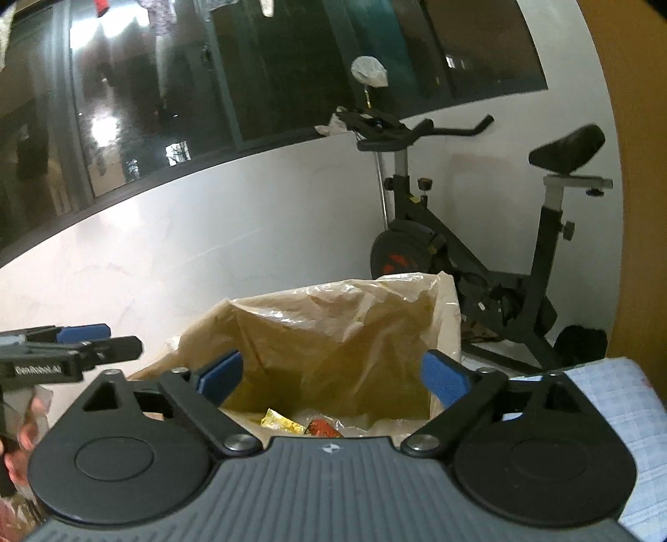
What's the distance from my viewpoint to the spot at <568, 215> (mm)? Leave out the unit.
814
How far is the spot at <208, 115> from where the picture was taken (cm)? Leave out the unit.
115.3
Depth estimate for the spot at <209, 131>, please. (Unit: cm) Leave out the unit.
116.7
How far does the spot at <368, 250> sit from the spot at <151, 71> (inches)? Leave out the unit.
53.3
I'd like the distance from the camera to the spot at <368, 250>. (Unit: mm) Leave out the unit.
1511
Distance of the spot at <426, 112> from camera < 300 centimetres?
yes
